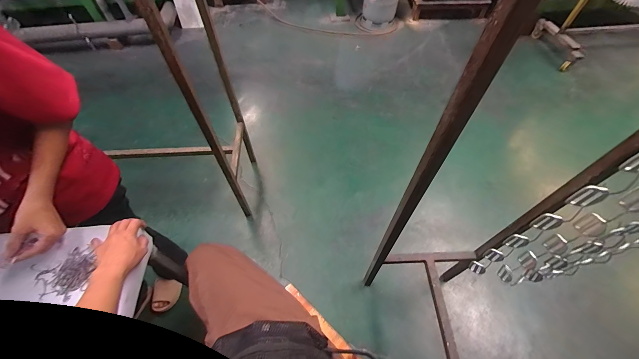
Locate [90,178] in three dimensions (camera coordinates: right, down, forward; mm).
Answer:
(-535, -1, 643)

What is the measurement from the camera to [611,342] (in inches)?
46.44

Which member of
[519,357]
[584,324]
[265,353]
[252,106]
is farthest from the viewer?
[252,106]

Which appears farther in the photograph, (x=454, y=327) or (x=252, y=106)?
(x=252, y=106)

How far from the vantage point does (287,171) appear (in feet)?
5.603

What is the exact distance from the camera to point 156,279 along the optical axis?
1.160 meters

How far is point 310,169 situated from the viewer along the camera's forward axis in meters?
1.709

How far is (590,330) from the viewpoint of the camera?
1.218 metres

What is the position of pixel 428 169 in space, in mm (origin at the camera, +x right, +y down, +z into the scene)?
(210, -19, 532)

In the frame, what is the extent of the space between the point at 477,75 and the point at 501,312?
1252 mm

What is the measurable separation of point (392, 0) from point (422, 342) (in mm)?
2544

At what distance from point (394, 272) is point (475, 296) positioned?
367 millimetres

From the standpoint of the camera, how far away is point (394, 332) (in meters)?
1.200

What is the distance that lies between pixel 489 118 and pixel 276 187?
1446 millimetres

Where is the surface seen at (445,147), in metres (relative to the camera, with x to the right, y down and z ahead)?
(0.222, -0.056, 0.487)

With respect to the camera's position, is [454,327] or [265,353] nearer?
[265,353]

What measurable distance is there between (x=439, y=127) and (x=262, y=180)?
1.309 meters

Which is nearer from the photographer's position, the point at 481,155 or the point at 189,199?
the point at 189,199

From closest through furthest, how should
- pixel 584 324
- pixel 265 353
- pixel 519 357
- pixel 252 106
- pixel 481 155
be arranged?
pixel 265 353
pixel 519 357
pixel 584 324
pixel 481 155
pixel 252 106

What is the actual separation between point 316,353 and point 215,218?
1.259 m

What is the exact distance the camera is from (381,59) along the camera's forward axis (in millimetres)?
2211

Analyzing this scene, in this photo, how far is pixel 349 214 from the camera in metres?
1.538

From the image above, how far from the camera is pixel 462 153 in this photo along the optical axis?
1.692 m
